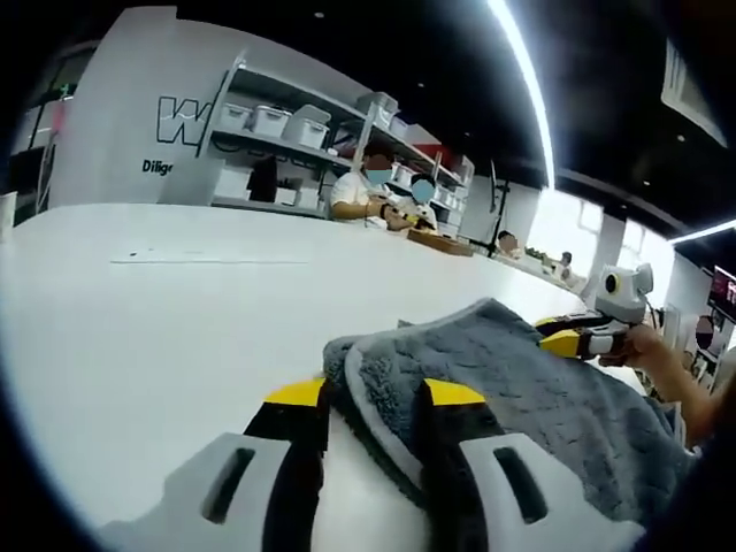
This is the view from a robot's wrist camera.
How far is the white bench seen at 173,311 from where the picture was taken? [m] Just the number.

0.143

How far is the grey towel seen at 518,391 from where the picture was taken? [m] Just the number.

0.131

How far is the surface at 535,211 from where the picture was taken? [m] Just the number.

4.639

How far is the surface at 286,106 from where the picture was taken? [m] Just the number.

2.095

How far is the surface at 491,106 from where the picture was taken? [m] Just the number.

2.648

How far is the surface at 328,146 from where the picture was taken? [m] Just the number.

2.723

